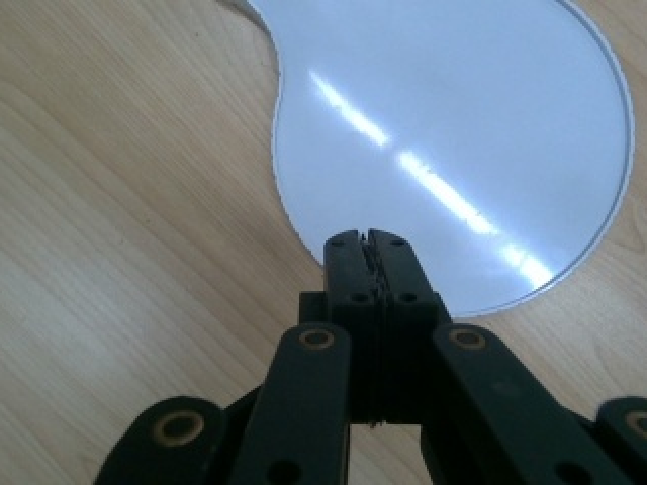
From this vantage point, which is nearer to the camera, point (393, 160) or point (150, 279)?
point (393, 160)

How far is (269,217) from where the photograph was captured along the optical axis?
8.96 inches

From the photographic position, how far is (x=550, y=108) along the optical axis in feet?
0.676

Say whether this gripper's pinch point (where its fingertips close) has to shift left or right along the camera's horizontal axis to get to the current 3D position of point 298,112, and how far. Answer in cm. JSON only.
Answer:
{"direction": "left", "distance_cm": 2.2}

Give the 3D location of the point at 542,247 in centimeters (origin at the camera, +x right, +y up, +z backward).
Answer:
(10.4, -0.2, -20.6)

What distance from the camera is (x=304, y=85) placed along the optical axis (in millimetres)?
214

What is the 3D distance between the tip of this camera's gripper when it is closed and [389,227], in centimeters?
10.4

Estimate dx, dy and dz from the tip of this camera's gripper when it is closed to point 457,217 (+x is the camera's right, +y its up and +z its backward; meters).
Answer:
(0.055, 0.019, -0.098)

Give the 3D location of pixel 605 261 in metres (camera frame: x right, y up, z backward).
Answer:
(0.139, -0.009, -0.214)

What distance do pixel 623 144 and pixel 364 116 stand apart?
0.398 feet

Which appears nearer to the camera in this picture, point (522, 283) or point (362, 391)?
point (362, 391)

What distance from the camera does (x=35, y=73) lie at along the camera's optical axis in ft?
0.775

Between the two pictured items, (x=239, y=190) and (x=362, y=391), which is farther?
(x=239, y=190)

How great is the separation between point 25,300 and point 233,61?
17.2 centimetres

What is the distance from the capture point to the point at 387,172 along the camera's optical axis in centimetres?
21.3

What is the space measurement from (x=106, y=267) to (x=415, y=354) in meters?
0.205

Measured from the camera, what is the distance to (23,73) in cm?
23.7

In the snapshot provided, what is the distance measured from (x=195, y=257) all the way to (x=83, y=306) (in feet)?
0.223

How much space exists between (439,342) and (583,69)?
7.67 inches

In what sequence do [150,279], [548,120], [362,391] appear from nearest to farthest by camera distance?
[362,391] < [548,120] < [150,279]

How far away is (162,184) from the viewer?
232mm

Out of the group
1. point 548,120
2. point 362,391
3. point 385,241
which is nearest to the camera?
point 362,391

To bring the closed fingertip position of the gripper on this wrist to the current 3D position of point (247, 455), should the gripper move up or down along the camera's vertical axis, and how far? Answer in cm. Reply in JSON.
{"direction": "down", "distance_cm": 1.7}

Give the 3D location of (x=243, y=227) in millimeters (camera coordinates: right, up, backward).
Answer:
(-41, 8, -229)

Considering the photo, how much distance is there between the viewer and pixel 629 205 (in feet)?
0.699

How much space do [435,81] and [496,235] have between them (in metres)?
0.080

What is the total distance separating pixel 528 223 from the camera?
0.207 m
